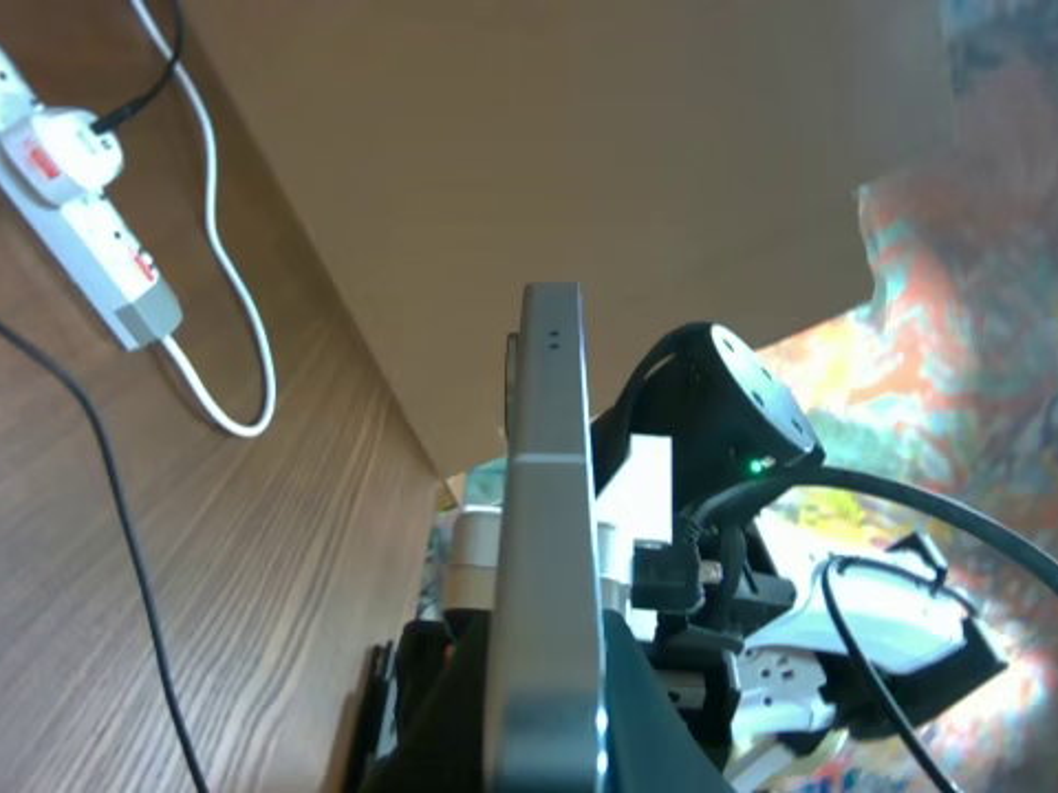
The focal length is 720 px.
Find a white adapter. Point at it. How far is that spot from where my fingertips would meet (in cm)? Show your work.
Where the fingertips would meet: pixel (538, 651), depth ≈ 9.5 cm
White adapter: pixel (51, 164), depth ≈ 41.0 cm
Ahead = object depth − fingertip depth = 41.0 − 9.5 = 31.5 cm
Right of the fingertips ≈ -28.5 cm
Down from the fingertips ≈ -16.9 cm
Straight-line distance = √(ahead² + right² + down²) = √(31.5² + (-28.5)² + (-16.9)²) = 45.7 cm
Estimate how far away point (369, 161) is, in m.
0.85
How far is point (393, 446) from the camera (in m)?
0.90
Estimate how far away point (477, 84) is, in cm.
81.7
